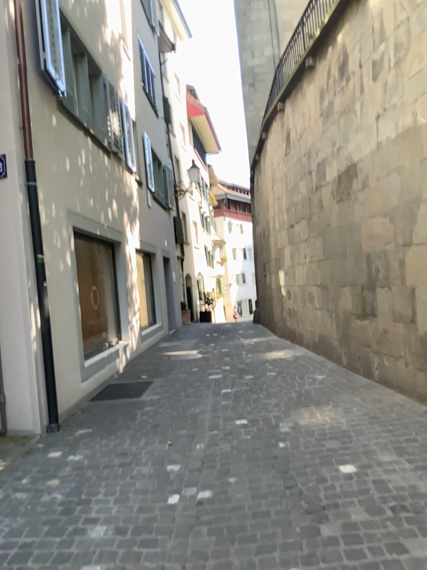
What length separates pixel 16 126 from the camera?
4465 millimetres

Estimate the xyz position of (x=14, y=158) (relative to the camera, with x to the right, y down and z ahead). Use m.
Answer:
(-1.81, -1.16, 4.40)

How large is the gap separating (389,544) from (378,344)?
2912 mm

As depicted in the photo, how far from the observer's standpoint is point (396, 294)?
4506mm

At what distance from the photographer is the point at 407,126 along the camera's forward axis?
4.11 m

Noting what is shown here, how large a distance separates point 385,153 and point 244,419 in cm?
280

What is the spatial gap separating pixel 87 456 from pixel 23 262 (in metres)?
1.83

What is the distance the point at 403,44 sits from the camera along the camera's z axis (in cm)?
416

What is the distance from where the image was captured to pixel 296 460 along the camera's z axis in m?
3.27

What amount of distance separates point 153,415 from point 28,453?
1238 mm

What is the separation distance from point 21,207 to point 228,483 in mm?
3023

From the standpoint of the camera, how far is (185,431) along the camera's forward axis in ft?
13.7

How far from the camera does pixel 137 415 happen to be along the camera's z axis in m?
4.79

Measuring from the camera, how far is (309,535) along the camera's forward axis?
92.8 inches

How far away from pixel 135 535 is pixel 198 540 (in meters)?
0.34

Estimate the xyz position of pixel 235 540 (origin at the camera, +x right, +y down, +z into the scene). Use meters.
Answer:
(0.11, 1.26, 2.41)

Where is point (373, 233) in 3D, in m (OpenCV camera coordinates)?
(1.59, -0.52, 4.80)

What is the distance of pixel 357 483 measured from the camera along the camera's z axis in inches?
112

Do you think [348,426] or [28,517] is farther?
[348,426]
